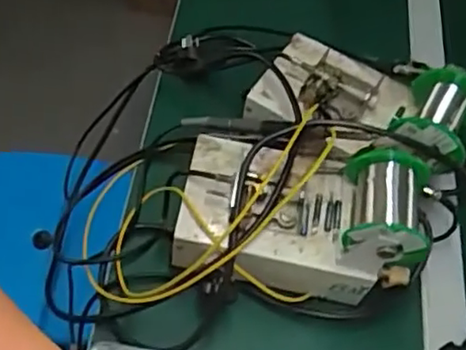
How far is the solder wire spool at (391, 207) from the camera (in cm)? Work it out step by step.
Endpoints: (386, 147), (386, 266)
Actual size ≈ 10.2 cm
Size in pixels = 266 - 147 = 119 px
Focal length ≈ 620 px
Distance from the camera = focal length × actual size / size in pixels = 620 × 10.2 / 119 = 53.1 cm
